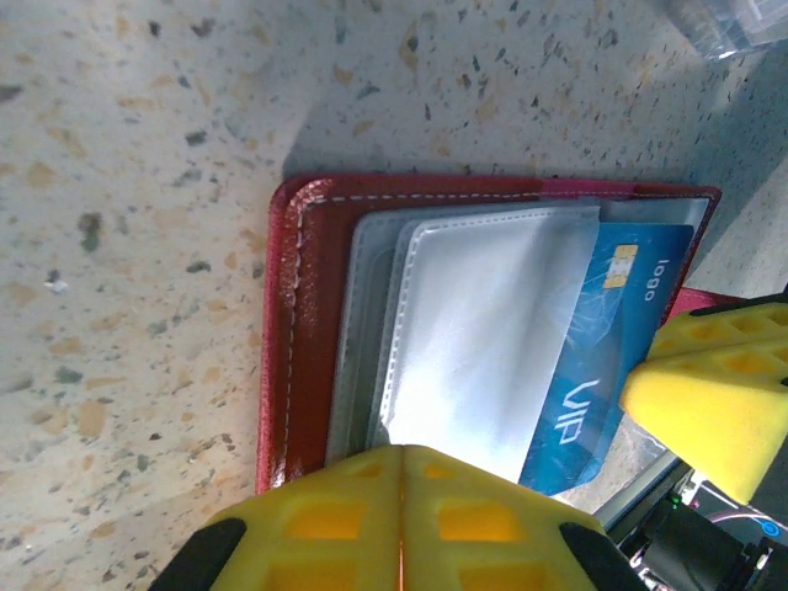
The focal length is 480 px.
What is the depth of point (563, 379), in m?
0.122
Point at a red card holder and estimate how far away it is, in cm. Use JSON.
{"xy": [315, 214], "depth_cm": 6.4}
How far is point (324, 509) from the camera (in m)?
0.070
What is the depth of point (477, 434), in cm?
10.8
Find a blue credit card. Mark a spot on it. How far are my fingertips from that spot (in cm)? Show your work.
Where the fingertips would meet: at (400, 470), depth: about 9.3 cm
Blue credit card: at (633, 273), depth: about 12.8 cm
Forward = object depth - fingertip depth = 12.8 - 9.3 = 3.5 cm
Right of the fingertips: about 6.3 cm
Down from the fingertips: about -4.0 cm
Straight-line distance = sqrt(forward^2 + right^2 + down^2) = sqrt(3.5^2 + 6.3^2 + (-4.0)^2) = 8.2 cm
